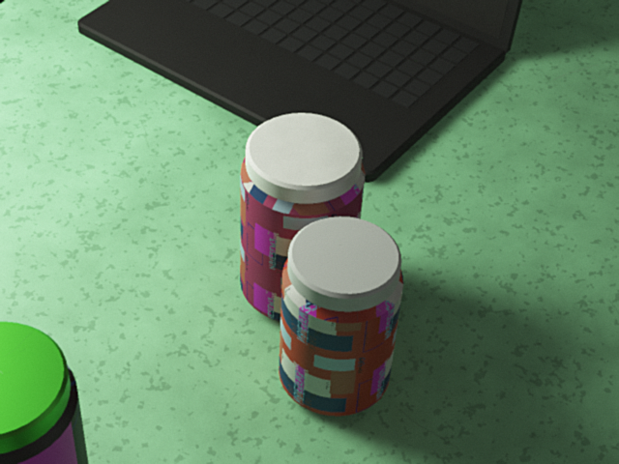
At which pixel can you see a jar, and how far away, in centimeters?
(339, 315), 68.9 centimeters

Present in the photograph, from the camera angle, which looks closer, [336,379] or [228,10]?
[336,379]

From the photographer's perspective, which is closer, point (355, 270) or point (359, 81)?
point (355, 270)

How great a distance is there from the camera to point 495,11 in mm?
1008

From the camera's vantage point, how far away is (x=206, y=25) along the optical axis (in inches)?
40.47

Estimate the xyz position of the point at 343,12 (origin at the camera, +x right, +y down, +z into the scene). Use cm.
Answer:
(3.0, -19.2, 105.1)

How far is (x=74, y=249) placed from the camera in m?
0.851

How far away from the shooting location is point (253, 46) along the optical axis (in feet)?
3.312

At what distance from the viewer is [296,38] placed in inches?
40.19

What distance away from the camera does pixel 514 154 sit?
0.945m

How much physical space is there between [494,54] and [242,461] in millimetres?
451

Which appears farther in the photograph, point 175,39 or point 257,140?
point 175,39

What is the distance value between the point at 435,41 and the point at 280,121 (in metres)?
0.305

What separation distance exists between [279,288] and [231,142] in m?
0.195

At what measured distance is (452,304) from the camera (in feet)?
2.724

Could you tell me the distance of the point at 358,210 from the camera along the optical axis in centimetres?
76.1

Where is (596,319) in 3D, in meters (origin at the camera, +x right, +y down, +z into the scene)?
(0.196, 0.060, 0.826)
